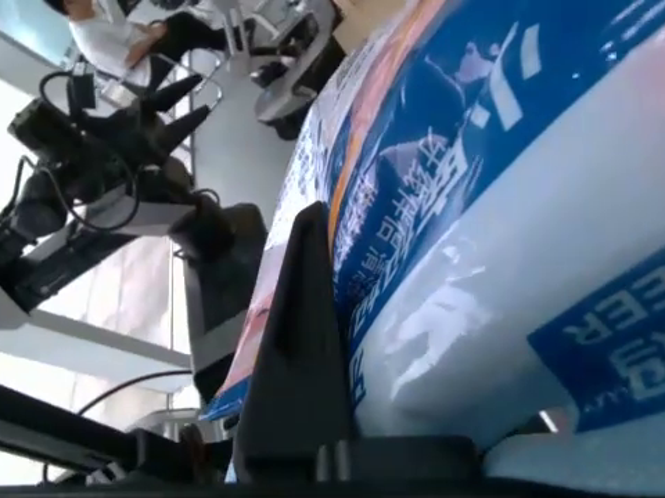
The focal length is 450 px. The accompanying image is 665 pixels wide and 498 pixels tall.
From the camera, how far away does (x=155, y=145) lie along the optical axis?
1.755 ft

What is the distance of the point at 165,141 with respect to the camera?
0.547 metres

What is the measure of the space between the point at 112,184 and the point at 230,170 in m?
1.983

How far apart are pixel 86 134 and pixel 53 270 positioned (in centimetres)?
19.5

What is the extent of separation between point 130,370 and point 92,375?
18.2 centimetres

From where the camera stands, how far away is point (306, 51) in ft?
6.475

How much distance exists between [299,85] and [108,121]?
154.2 centimetres

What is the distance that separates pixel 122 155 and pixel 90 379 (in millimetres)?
1776

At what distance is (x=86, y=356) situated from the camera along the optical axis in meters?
1.771

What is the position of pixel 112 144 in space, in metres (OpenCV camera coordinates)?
(-0.263, -0.126, 0.520)

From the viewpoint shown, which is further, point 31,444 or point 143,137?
point 143,137

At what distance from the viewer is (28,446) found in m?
0.318

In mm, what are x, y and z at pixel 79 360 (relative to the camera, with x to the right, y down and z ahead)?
(-1043, 462, 1775)

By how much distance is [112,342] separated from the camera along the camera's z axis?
1816 mm

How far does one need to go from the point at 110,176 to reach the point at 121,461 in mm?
324

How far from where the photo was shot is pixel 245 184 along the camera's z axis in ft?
7.498

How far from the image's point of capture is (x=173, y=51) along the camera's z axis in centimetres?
271.7

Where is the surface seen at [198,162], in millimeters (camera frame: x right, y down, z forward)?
(-850, -550, 2809)

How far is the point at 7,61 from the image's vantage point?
99.95 inches
